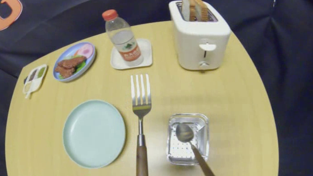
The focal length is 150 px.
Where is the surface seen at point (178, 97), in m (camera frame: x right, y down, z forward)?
(0.057, 0.025, 0.372)

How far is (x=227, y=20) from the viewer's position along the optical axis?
64.8 cm

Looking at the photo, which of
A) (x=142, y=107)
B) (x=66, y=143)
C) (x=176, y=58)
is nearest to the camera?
(x=142, y=107)

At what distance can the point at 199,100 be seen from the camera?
35.9cm

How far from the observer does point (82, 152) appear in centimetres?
31.5

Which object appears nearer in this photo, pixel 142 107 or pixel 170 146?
pixel 142 107

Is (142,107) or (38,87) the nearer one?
(142,107)

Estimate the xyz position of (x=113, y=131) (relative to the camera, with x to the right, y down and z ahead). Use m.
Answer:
(-0.108, 0.122, 0.338)

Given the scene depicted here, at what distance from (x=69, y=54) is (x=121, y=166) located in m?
0.547

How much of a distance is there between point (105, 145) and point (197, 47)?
34.7cm

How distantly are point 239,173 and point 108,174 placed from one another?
0.331 m

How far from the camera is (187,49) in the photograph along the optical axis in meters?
0.324

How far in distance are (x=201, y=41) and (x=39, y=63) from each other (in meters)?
0.770

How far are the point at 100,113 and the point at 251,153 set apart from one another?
0.417 metres

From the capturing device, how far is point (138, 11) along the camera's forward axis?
60.7 centimetres

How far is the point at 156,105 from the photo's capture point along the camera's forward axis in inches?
14.41

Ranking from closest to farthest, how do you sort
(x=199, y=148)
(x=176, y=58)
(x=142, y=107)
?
(x=142, y=107) < (x=199, y=148) < (x=176, y=58)

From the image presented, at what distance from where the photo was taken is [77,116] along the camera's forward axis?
1.212 feet

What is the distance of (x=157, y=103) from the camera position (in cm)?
37.0

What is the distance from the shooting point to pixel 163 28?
543 millimetres

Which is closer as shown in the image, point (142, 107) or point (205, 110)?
point (142, 107)

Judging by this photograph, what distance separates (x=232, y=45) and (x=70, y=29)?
750mm

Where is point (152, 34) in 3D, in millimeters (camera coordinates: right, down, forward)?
(-13, -238, 526)
